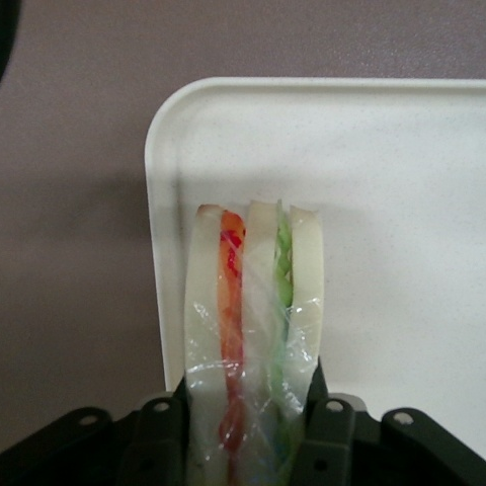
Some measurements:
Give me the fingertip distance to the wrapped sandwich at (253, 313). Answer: ~4.6 cm
